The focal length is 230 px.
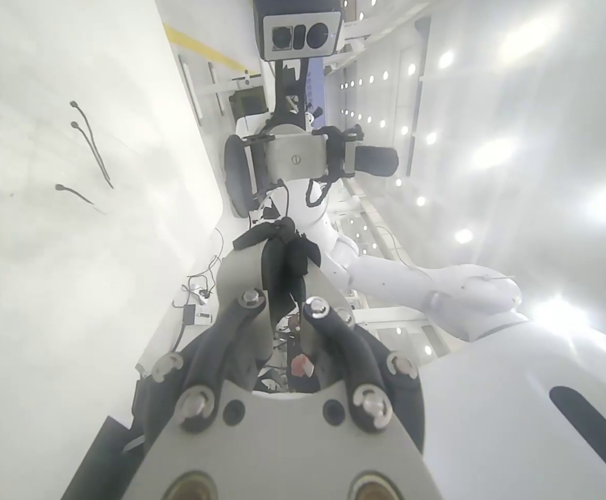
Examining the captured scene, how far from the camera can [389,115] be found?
5.963 meters

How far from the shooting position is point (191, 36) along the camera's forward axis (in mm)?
1926

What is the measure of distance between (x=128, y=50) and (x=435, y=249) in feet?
18.840

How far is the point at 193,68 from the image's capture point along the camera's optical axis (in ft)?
6.174

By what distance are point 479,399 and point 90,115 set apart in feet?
1.860

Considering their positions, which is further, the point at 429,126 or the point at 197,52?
the point at 429,126

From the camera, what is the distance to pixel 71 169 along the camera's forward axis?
0.790ft

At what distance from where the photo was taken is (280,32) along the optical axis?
0.584 feet

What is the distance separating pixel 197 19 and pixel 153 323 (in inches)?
116.55

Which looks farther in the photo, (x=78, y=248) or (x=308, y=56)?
(x=78, y=248)

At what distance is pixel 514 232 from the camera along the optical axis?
3.750 m

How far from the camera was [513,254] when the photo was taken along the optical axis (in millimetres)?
3804

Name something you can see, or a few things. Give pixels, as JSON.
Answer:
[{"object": "black zip tie", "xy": [93, 148]}]

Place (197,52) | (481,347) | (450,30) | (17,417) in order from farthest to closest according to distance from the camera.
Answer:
(450,30)
(197,52)
(481,347)
(17,417)

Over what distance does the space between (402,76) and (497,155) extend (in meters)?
3.044

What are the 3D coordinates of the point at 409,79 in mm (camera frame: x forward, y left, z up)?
(5237, -2339, 3775)

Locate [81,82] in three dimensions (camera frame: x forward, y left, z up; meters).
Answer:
(0.264, 0.271, 0.204)

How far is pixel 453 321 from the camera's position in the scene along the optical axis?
0.451m
